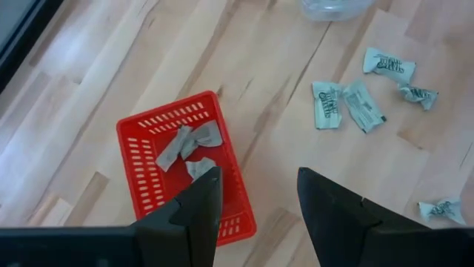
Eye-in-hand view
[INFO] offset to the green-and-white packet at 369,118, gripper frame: 15 centimetres right, then 2 centimetres down, then 18 centimetres forward.
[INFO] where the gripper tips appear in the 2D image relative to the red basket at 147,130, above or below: Below.
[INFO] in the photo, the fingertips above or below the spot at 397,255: Above.
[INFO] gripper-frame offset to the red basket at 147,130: 12 centimetres left, then 4 centimetres down, then 17 centimetres forward.
